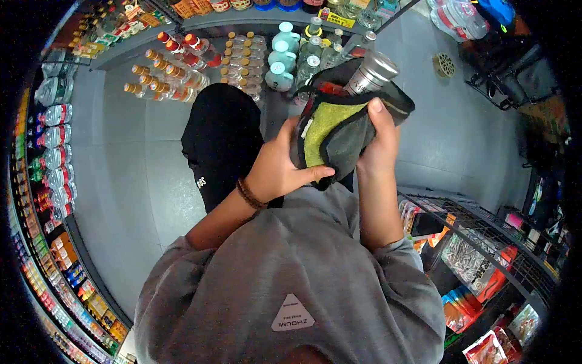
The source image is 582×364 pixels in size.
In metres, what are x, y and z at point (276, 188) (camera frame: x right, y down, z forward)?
(-0.022, 0.001, 0.262)

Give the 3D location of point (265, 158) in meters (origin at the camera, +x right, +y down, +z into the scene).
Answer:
(-0.038, -0.041, 0.260)

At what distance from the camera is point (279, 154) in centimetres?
25.0

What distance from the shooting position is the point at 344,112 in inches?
6.11

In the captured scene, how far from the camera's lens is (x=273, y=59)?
0.516 metres

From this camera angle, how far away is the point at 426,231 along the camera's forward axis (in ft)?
1.793

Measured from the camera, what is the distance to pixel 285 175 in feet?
0.840

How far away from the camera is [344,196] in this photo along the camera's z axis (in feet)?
1.499

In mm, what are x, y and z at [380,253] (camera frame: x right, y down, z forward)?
(155, 116, 286)

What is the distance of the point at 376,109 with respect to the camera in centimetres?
15.9

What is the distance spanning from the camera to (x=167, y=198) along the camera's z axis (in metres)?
0.788

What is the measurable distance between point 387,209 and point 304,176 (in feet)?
0.465

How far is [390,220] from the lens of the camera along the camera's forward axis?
10.85 inches

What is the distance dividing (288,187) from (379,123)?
0.486 ft

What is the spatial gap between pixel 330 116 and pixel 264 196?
0.151 metres
